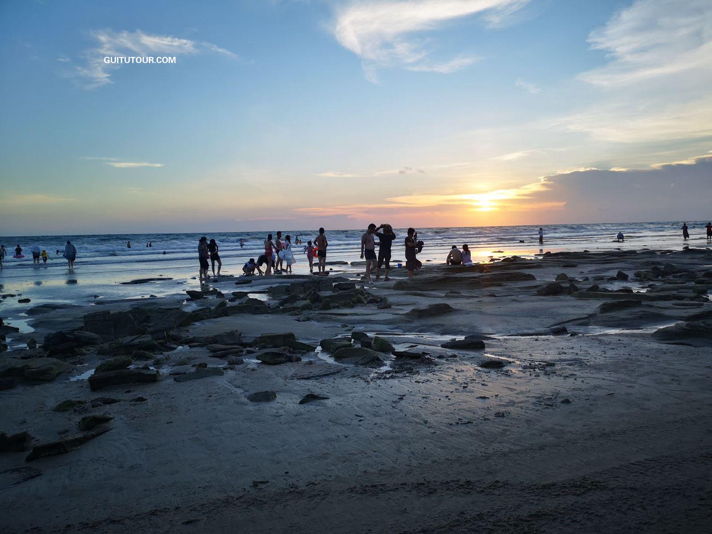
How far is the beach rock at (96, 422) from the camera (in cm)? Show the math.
Opposite edges: (78, 428), (112, 417)
Actual size ≈ 34.0 cm
Size in pixels = √((112 - 78)² + (428 - 417)²) = 36 px
Focal length ≈ 500 px
Depth = focal length · actual size / size in pixels = 500 · 34.0 / 36 = 472.2 cm
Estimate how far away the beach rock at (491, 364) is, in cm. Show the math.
Opposite edges: (479, 363), (506, 363)
Actual size ≈ 35.2 cm
Size in pixels = 506 - 479 = 27 px
Depth = focal length · actual size / size in pixels = 500 · 35.2 / 27 = 651.9 cm
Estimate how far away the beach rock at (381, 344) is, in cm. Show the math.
Opposite edges: (371, 342), (394, 348)
Actual size ≈ 36.3 cm
Size in pixels = √((394 - 371)² + (348 - 342)²) = 24 px
Depth = focal length · actual size / size in pixels = 500 · 36.3 / 24 = 756.2 cm
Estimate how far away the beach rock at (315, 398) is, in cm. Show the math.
Opposite edges: (298, 403), (328, 397)
Actual size ≈ 33.4 cm
Size in pixels = √((328 - 298)² + (403 - 397)²) = 31 px
Depth = focal length · actual size / size in pixels = 500 · 33.4 / 31 = 538.7 cm
